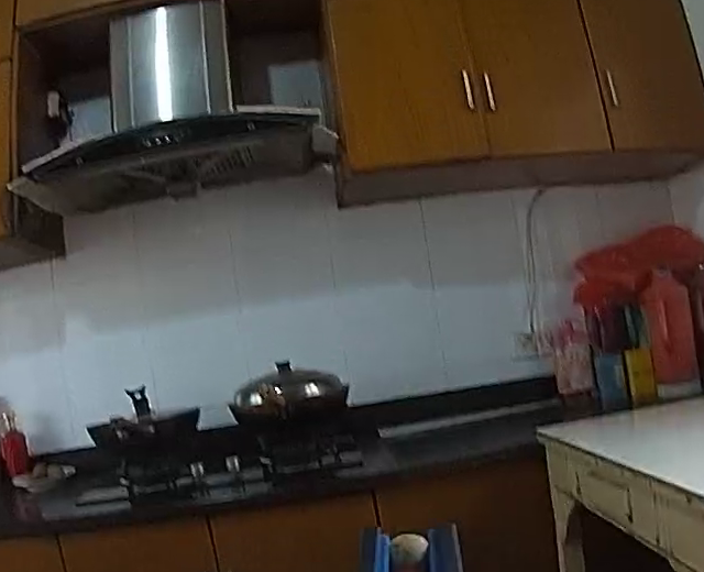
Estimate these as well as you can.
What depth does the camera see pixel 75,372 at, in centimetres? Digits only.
199.2
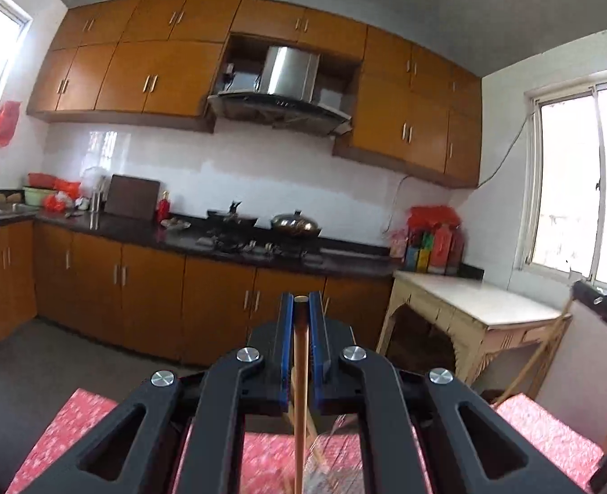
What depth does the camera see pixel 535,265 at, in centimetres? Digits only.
131.3
